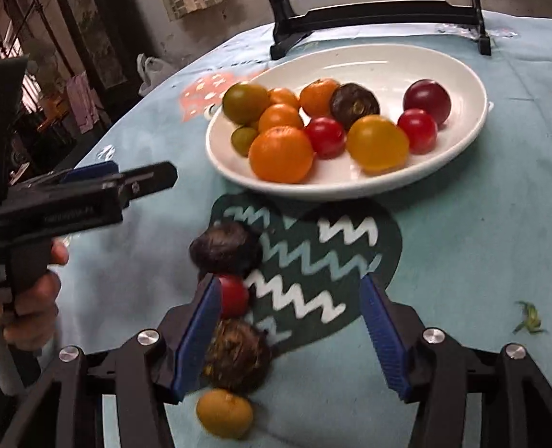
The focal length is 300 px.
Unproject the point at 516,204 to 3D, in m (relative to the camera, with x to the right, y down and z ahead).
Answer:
(0.155, -0.010, 0.144)

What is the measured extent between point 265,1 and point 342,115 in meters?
1.127

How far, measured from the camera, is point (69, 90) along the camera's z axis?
5.008 feet

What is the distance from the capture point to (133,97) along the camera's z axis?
1.435 m

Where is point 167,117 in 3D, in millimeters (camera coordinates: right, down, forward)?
(-165, -159, 403)

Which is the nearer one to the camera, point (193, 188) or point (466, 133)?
point (466, 133)

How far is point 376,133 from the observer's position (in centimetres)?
17.3

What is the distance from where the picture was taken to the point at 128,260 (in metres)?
0.236

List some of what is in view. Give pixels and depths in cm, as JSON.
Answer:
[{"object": "red tomato", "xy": [233, 298], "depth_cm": 15.9}, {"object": "rough brown fruit", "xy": [239, 356], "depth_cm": 13.4}, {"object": "white oval plate", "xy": [373, 60], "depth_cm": 29.6}, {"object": "yellow-green fruit", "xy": [225, 414], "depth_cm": 11.4}, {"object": "small green scrap", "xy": [528, 318], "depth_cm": 10.3}, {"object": "dark purple fruit", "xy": [225, 249], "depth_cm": 17.2}]

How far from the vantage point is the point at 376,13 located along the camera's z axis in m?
0.370

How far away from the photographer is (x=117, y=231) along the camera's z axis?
27.0 cm

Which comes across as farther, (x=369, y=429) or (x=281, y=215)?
(x=281, y=215)

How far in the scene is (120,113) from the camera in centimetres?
163.2

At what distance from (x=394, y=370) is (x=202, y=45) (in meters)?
1.577

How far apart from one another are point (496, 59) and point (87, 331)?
1.784ft

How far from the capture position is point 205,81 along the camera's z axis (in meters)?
0.433

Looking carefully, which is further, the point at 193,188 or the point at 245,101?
the point at 193,188

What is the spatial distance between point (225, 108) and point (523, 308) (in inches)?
10.17
